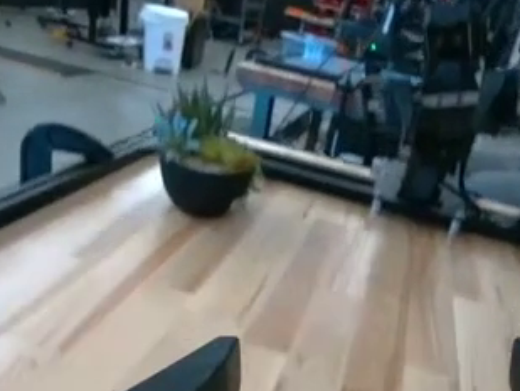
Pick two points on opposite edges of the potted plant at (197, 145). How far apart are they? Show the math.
Actual span ≈ 12.2 cm
Edge pixels: (174, 102), (230, 208)
Span in pixels = √((230 - 174)² + (208 - 102)²) = 120 px
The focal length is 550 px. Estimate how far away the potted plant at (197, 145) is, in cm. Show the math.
Distance = focal length · actual span / span in pixels = 550 · 12.2 / 120 = 55.9 cm
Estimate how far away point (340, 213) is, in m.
0.700
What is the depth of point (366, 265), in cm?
57.8
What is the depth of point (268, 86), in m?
1.759
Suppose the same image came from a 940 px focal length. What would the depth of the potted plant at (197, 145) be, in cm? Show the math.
Distance = focal length · actual span / span in pixels = 940 · 12.2 / 120 = 95.6 cm
